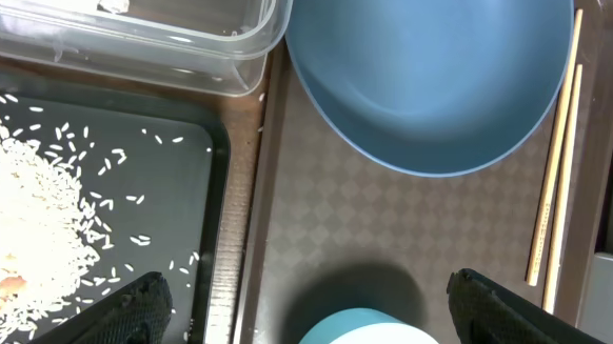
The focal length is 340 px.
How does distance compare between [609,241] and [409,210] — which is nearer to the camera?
[409,210]

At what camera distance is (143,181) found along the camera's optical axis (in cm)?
22.0

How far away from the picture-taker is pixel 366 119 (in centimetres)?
24.7

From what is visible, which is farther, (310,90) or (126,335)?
(310,90)

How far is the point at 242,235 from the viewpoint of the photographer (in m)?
0.24

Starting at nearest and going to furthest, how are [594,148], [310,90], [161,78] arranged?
[310,90] < [161,78] < [594,148]

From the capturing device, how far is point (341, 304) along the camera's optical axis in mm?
262

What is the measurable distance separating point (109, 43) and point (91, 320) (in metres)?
0.18

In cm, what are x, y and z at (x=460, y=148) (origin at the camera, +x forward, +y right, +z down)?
(24.1, 10.9, -1.6)

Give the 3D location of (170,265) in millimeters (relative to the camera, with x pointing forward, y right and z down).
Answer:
(229, -91, 63)

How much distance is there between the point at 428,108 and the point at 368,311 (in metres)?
0.16

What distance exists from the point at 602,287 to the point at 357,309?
23.3cm

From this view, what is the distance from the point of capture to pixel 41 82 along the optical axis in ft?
0.66

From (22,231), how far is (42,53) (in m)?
0.11

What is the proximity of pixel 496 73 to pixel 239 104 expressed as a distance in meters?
0.20

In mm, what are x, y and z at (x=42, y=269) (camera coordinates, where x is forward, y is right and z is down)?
(210, -163, 61)

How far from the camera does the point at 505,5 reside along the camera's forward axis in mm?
257

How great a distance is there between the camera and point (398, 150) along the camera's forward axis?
0.23 metres

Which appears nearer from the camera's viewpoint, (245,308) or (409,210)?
(245,308)

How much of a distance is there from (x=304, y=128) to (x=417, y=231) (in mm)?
123

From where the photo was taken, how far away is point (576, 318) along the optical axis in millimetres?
312

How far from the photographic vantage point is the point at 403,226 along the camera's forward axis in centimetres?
27.0

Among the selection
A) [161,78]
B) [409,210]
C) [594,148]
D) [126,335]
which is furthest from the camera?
[594,148]
